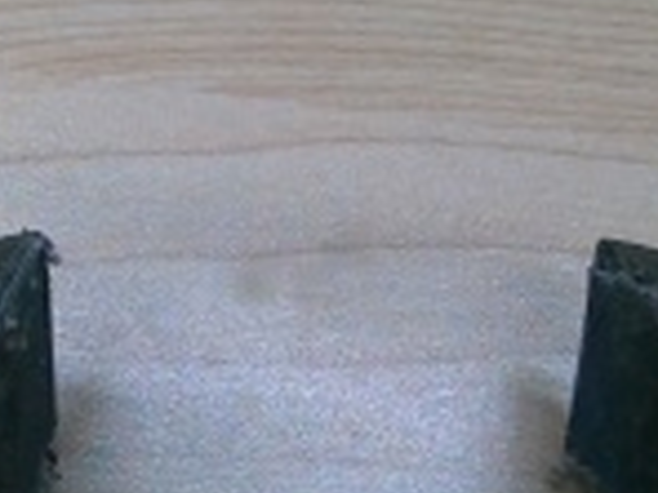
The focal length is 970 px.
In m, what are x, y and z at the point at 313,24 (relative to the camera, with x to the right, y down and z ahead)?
(-0.003, -0.032, 0.139)

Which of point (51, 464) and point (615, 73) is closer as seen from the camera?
point (51, 464)

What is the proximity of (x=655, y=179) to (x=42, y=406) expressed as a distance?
85 mm

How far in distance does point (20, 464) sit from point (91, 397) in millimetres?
29

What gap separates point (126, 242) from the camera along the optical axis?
0.118 m

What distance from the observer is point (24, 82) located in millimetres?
129

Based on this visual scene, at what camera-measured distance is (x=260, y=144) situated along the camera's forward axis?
128 millimetres

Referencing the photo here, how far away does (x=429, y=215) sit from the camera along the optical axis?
124 millimetres

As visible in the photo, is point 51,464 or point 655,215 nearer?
point 51,464

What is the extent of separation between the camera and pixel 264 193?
0.124m

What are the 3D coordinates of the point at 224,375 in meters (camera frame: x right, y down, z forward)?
(-0.012, 0.015, 0.111)

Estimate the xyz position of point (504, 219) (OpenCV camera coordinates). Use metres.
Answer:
(0.022, -0.003, 0.125)

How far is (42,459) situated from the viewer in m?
0.093

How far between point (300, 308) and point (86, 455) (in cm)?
3.0

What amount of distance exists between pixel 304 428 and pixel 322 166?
3.6 centimetres

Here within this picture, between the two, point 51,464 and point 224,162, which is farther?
point 224,162

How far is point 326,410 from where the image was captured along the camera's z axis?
11.0 centimetres

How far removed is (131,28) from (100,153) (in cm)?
2.2

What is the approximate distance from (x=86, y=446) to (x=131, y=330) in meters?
0.015

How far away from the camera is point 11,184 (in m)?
0.121

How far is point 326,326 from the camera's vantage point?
11.5 centimetres
